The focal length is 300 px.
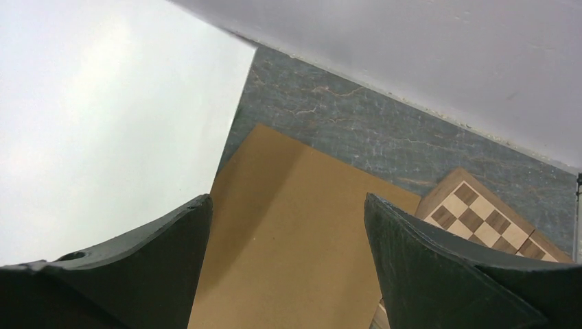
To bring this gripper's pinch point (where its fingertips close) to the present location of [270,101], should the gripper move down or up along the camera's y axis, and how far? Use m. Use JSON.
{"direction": "up", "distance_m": 0.141}

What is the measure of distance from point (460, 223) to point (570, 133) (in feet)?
0.893

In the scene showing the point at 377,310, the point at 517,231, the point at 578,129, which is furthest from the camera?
the point at 578,129

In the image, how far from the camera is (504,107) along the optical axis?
1.733 feet

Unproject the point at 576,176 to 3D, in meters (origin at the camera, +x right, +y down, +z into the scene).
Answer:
(0.524, 0.020, 0.537)

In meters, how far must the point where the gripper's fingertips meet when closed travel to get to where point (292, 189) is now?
0.330

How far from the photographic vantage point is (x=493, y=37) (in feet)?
1.455

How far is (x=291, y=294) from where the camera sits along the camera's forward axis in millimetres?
402

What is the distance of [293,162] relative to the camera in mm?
503

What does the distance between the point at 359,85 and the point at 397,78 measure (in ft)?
0.245

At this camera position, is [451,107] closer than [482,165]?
No

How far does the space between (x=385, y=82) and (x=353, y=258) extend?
0.366 meters

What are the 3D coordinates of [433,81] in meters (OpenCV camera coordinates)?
(0.269, -0.158, 0.552)

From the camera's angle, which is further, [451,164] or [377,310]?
[451,164]

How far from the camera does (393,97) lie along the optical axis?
0.596 metres

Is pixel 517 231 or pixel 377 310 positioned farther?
pixel 517 231

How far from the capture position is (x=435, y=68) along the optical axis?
530mm

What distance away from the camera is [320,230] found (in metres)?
0.444

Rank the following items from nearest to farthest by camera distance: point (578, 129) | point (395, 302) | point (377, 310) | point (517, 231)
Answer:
point (395, 302) < point (377, 310) < point (517, 231) < point (578, 129)

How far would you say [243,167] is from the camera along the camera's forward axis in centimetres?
49.9

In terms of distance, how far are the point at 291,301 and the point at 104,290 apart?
0.371 m

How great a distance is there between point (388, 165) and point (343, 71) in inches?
8.93

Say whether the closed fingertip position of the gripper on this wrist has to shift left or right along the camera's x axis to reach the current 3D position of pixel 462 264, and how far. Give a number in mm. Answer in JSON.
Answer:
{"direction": "right", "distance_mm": 40}

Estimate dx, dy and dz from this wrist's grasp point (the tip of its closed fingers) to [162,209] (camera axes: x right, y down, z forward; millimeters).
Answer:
(-129, 28, 153)

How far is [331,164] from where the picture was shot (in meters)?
0.500

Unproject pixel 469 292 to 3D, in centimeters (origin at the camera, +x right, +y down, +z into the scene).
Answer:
(3.8, 2.7, 6.3)

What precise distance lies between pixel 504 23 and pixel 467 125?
0.211 meters
